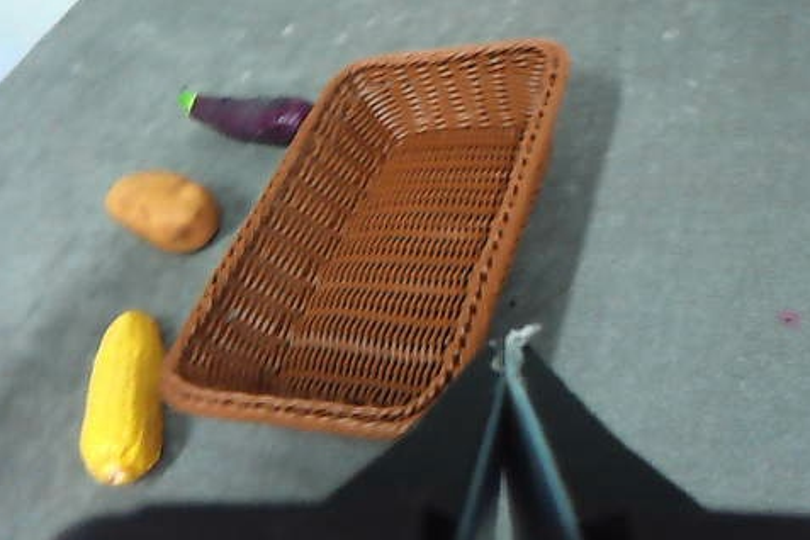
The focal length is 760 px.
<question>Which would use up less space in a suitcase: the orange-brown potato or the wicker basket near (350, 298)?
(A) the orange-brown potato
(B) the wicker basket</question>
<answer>(A) the orange-brown potato</answer>
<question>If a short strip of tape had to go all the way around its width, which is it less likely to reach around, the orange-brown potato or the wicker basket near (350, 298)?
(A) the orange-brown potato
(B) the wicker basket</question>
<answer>(B) the wicker basket</answer>
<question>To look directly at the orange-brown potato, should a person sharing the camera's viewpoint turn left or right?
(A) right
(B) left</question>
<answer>(B) left</answer>
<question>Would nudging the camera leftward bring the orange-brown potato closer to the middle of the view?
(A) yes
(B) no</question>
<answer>(A) yes</answer>
